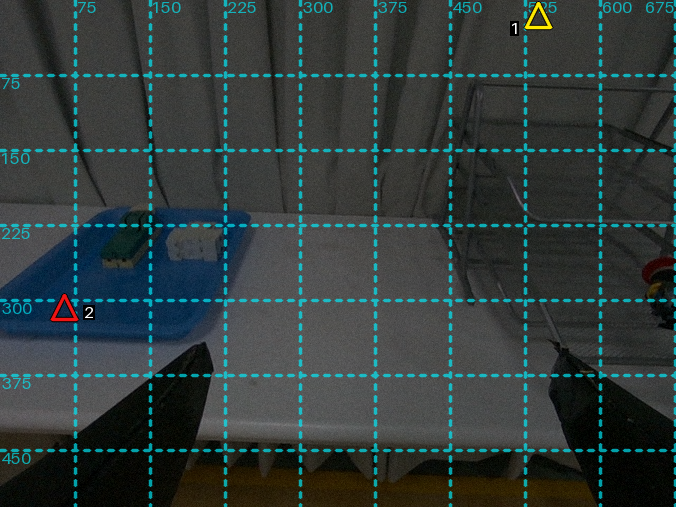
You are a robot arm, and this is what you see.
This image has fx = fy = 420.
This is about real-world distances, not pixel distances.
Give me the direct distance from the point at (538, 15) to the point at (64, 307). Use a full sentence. As the crow flies, the point at (538, 15) to the point at (64, 307) is 753 mm.
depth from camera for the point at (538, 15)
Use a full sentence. In camera coordinates, the point at (538, 15) has a depth of 587 mm.
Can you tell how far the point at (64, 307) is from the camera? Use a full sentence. The photo places the point at (64, 307) at a depth of 538 mm.
